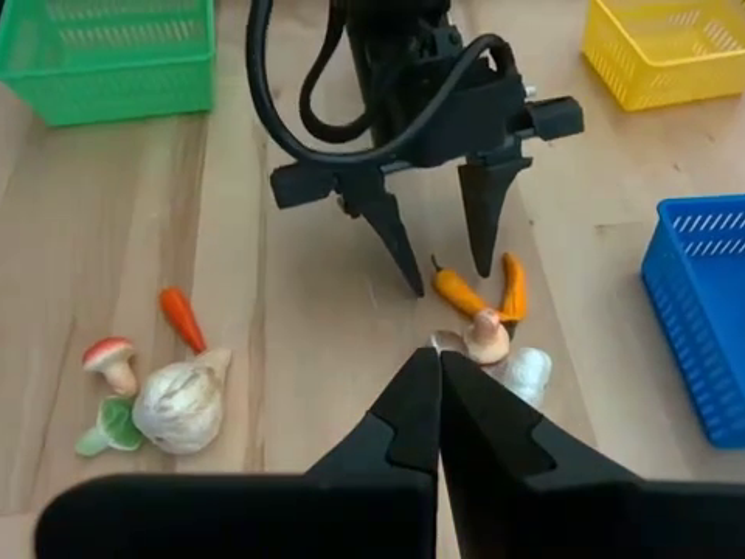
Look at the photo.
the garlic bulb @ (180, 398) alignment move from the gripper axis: left by 12 cm; down by 8 cm
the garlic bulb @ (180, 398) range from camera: 25 cm
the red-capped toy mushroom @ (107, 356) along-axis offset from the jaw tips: 15 cm
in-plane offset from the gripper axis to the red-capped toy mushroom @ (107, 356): left by 17 cm; down by 8 cm
